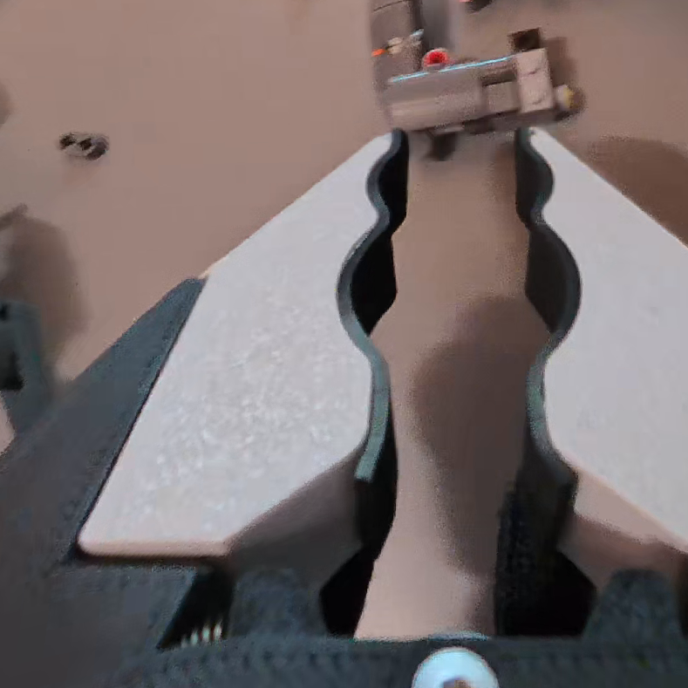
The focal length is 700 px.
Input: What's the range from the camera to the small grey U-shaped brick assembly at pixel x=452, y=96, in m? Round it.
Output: 0.16 metres
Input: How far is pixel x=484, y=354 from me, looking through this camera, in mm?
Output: 173 millimetres
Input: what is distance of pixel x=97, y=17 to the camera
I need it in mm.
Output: 243 millimetres
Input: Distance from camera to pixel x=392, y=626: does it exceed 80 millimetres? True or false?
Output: true
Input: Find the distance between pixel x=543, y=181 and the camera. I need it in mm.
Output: 110 millimetres
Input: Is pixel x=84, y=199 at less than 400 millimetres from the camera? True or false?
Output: true
